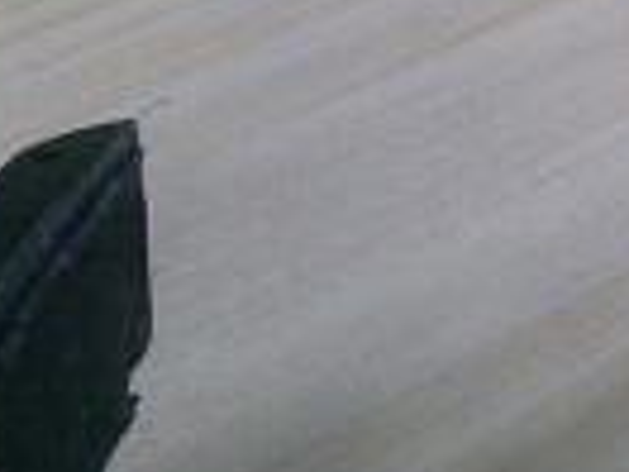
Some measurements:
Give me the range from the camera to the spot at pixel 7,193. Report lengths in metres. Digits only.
0.085
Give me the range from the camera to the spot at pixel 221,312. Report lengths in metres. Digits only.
0.145
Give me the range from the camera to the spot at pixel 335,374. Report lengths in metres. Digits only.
0.143
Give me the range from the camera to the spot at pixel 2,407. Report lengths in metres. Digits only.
0.071
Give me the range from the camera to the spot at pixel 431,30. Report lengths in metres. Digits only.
0.169
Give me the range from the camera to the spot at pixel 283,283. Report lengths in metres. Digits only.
0.148
